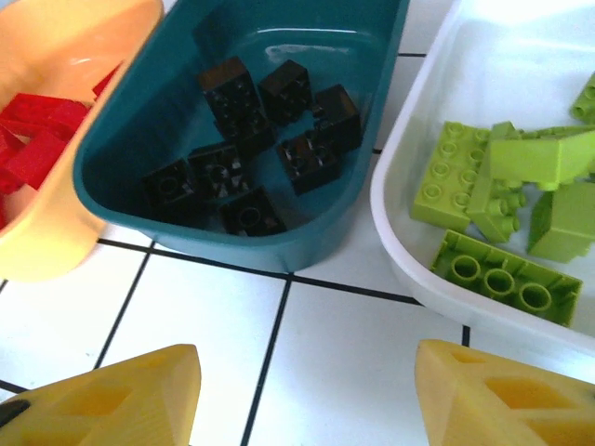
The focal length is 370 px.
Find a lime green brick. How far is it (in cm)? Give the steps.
Location: (442, 197)
Endpoints: (426, 169), (474, 180)
Span in pixels = sqrt((474 - 426)^2 + (180 - 169)^2) = 49 px
True span: about 2.7 cm
Depth = focal length * true span / span in pixels = 370 * 2.7 / 49 = 20.4 cm
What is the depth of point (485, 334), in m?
0.187
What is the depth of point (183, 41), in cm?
27.0
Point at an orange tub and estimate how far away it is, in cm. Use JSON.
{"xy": [60, 45], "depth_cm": 33.8}
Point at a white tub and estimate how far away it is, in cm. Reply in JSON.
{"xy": [507, 59], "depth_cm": 26.6}
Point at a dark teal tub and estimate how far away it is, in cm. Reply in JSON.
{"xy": [155, 118], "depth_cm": 25.5}
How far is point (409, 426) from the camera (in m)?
0.174
